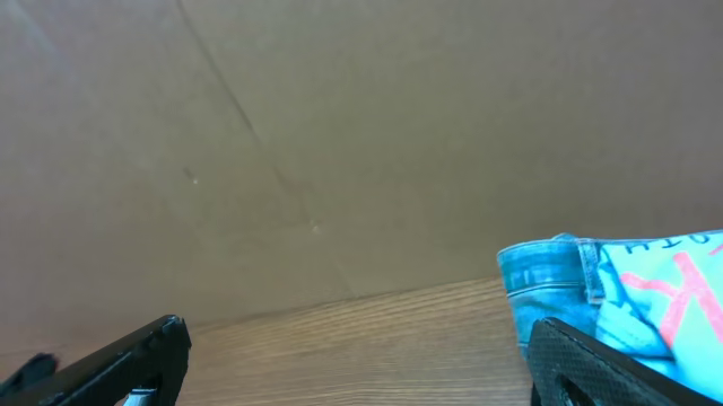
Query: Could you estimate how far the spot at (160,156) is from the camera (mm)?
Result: 395 mm
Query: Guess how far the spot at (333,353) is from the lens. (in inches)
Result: 17 in
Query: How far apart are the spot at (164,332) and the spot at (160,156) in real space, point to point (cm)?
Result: 36 cm
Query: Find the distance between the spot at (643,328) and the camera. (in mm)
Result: 196 mm
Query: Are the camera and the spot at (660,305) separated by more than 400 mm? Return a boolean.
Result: false
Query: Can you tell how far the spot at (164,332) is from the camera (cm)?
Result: 8 cm
